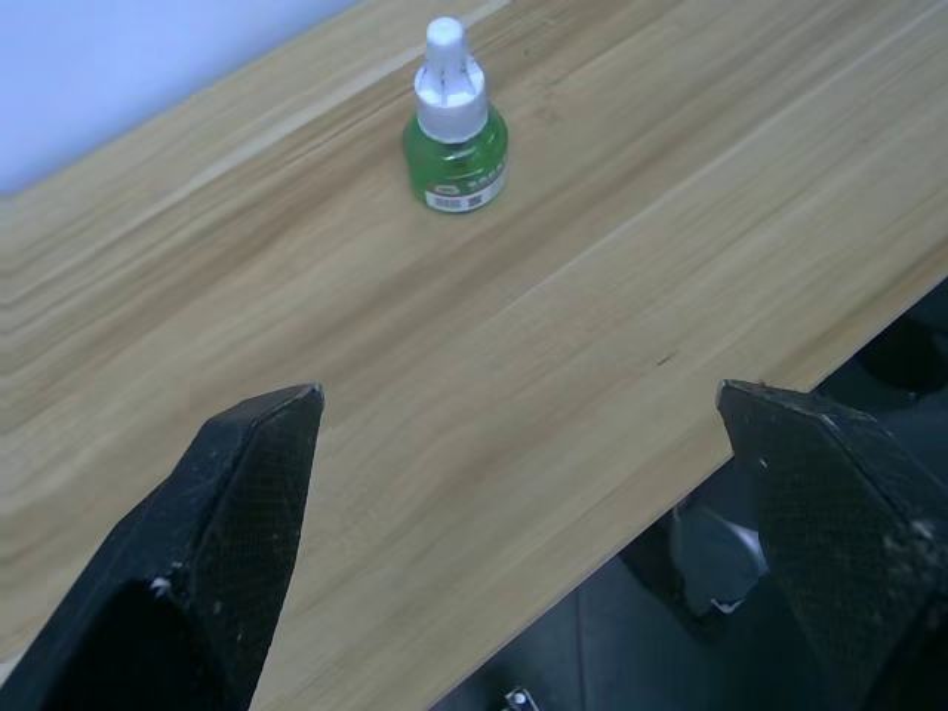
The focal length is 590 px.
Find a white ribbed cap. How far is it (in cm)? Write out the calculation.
Pixel: (449, 82)
Endpoints: (416, 82), (484, 77)
Apparent size = sqrt((484 - 416)**2 + (82 - 77)**2) = 68 px
Real size ~ 2.4 cm
Depth = focal length * real size / apparent size = 590 * 2.4 / 68 = 20.8 cm
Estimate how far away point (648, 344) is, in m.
0.23
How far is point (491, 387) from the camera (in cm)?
23.1
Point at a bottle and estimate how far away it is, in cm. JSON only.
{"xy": [455, 134], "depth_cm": 21.5}
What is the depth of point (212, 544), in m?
0.06
